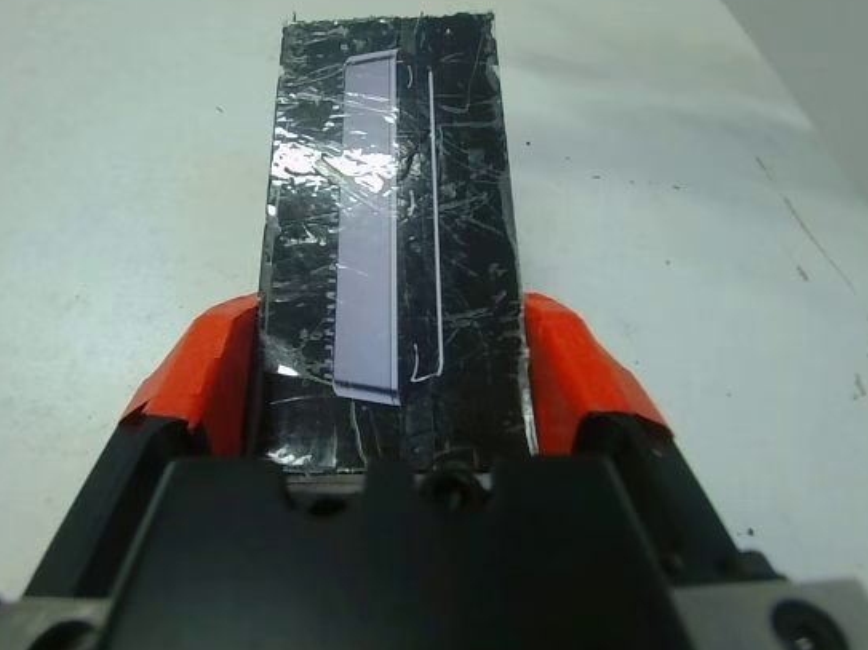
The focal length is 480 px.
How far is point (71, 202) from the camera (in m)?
0.141
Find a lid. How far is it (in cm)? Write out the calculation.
Location: (387, 237)
Edge pixels: (262, 246), (516, 241)
Apparent size = √((516 − 262)² + (246 − 241)²) = 254 px
Real size ≈ 6.2 cm
Distance from the camera = focal length × real size / apparent size = 480 × 6.2 / 254 = 11.7 cm
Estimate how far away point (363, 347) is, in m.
0.109
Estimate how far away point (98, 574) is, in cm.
6.1
